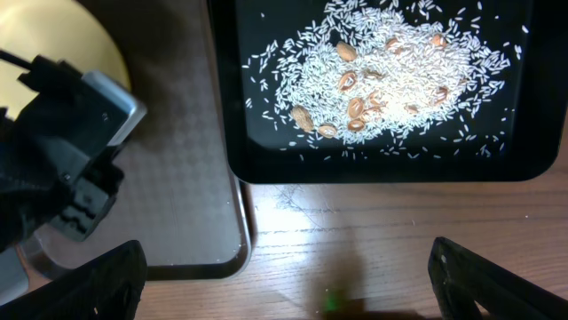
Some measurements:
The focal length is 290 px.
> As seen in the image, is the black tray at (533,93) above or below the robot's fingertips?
above
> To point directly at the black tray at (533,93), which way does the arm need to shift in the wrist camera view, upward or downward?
up
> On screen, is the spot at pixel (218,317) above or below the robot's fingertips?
below
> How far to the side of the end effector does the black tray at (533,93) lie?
right: 21.3 centimeters
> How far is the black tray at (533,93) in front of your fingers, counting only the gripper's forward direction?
17.3 centimeters
